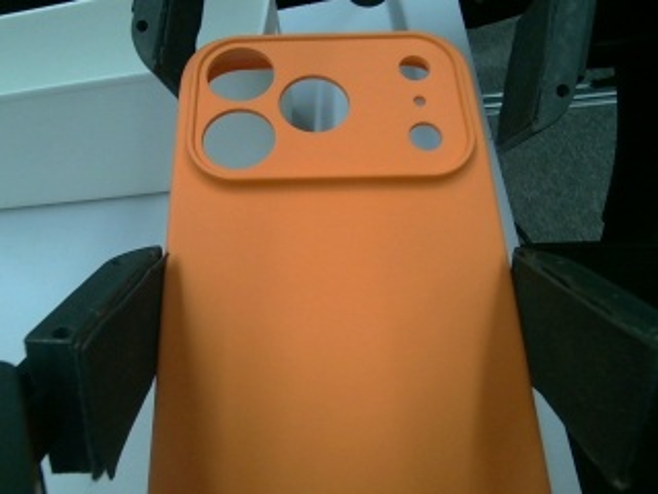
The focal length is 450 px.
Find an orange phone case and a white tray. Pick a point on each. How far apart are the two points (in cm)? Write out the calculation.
Orange phone case: pixel (344, 379), depth: about 7.9 cm
White tray: pixel (42, 128), depth: about 25.2 cm
Offset across the image: about 17.5 cm
Depth offset = 25.2 - 7.9 = 17.3 cm
Distance = sqrt(offset across the image^2 + depth offset^2) = sqrt(17.5^2 + 17.3^2) = 24.6 cm
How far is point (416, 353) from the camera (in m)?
0.081
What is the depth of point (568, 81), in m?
0.108
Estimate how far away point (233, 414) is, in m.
0.077
